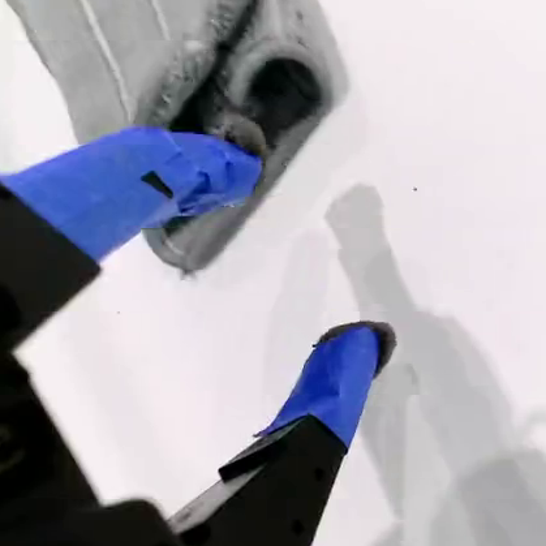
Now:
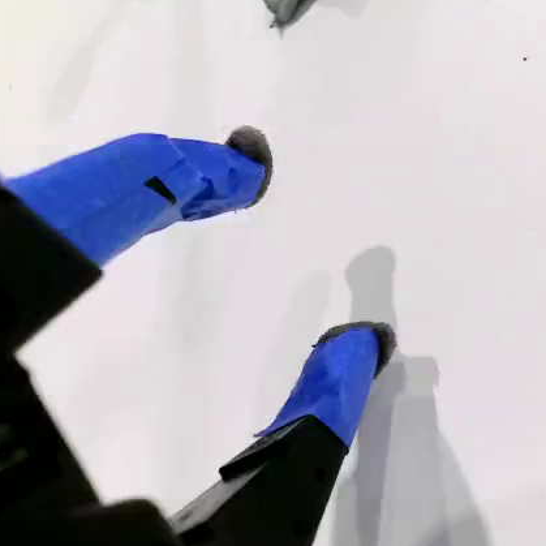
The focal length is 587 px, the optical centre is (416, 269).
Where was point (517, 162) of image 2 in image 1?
[484, 301]
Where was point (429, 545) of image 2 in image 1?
out of view
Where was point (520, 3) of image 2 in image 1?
[430, 164]
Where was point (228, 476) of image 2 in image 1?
on the gripper
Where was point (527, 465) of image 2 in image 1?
out of view
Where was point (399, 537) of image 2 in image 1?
out of view
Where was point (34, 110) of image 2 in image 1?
out of view
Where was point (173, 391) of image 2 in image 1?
out of view
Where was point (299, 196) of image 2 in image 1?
[287, 370]
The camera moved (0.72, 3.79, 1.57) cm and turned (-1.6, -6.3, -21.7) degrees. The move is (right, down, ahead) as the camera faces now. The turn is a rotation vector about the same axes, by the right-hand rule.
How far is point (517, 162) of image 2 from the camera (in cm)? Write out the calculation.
Match in image 1: (484, 301)
Lens distortion: small
Without the rotation = (484, 301) rotated by (1.6, 6.3, 21.7) degrees = (535, 321)
Disparity in y = 321 - 162 = 159 px
Pixels from centre = 321 - 269 = 52 px
Depth = (focal length * move down - pixels from centre * move ahead) / disparity = (587 * 3.79 - 52 * 1.57) / 159 = (2224.73 - 81.64) / 159 = 2143.09 / 159 = 13.5 cm
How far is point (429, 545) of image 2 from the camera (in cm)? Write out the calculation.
Match in image 1: out of view, so can't triangulate
Depth by eye: about 13.4 cm
